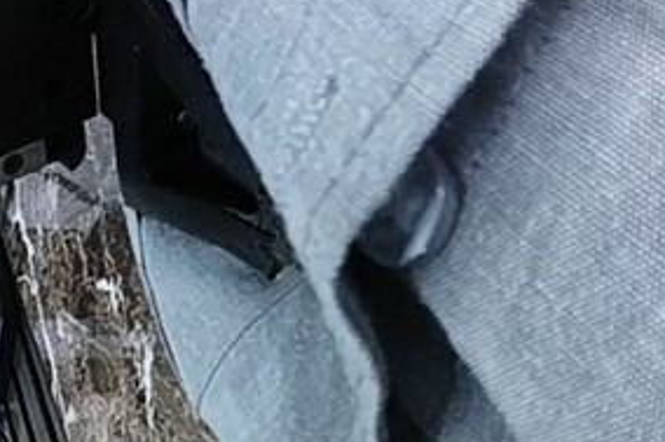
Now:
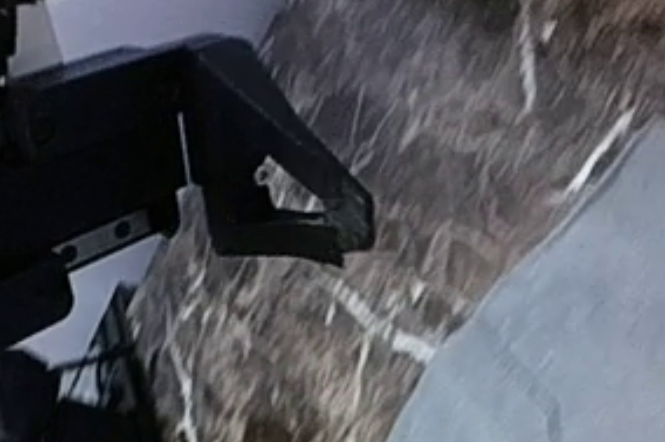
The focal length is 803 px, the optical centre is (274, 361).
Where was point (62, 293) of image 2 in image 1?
moved
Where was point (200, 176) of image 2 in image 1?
moved
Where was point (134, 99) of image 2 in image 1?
moved
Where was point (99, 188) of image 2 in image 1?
moved
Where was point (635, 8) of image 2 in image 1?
out of view
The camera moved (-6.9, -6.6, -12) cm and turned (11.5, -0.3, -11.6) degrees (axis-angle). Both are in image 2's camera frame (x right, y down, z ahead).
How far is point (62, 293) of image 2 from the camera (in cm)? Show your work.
Match in image 1: it moved, so can't triangulate
Estimated depth: about 22.4 cm
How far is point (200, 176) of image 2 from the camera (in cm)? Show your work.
Match in image 1: it moved, so can't triangulate
Estimated depth: about 23.7 cm
